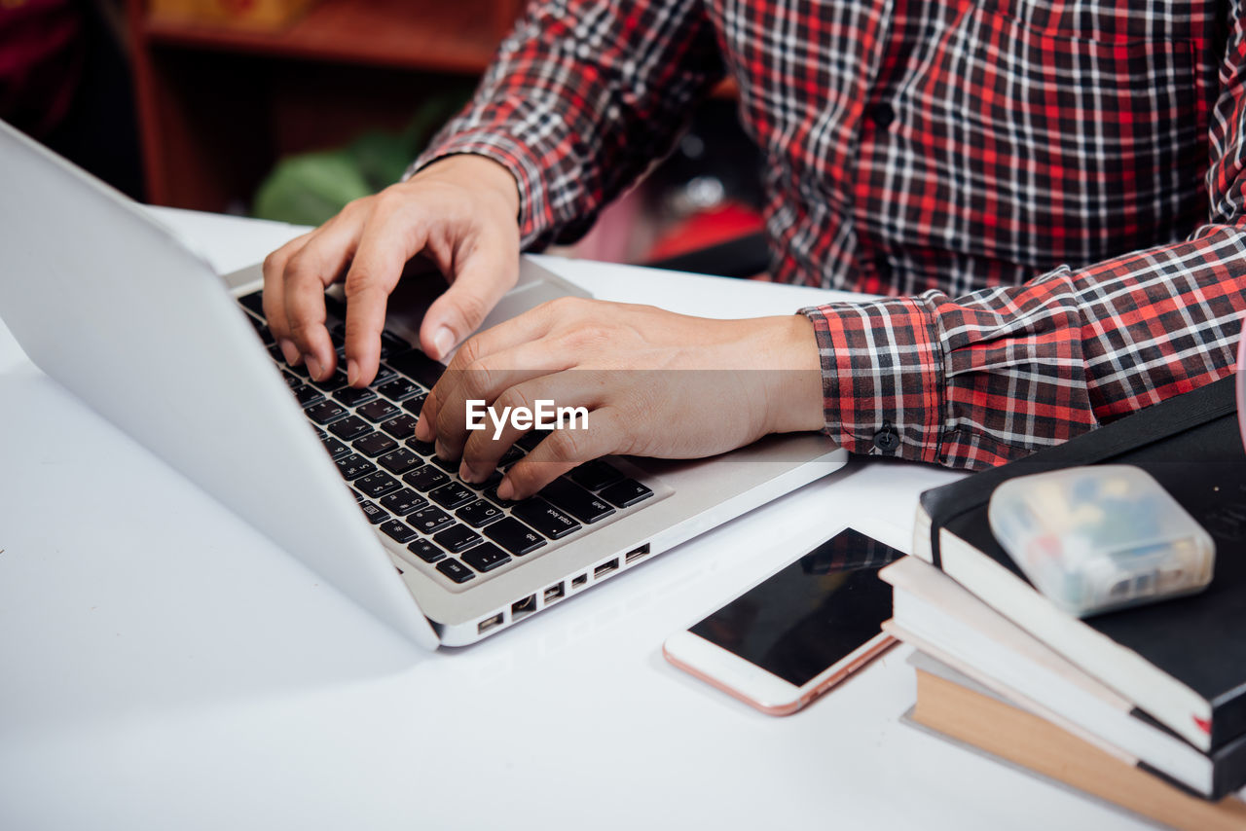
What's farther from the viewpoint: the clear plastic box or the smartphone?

The smartphone.

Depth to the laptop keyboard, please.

80.0 cm.

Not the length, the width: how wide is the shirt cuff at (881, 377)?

7.9 cm.

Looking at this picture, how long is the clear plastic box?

8.4 cm.

